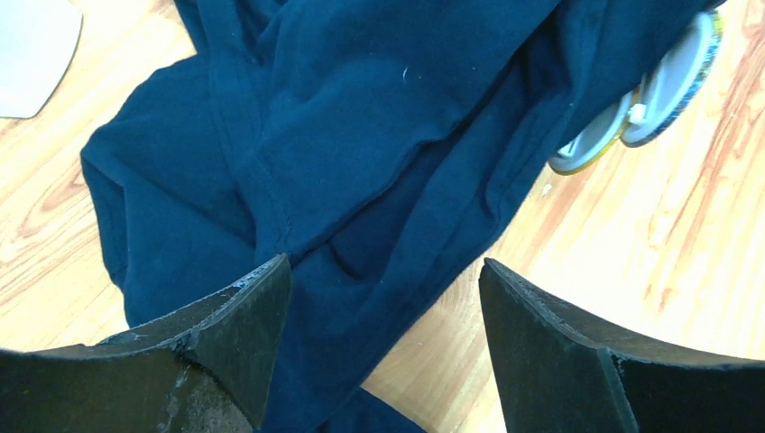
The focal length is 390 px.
the garment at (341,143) depth from viewpoint = 16.7 cm
hand lateral shift for the garment = left by 1.9 cm
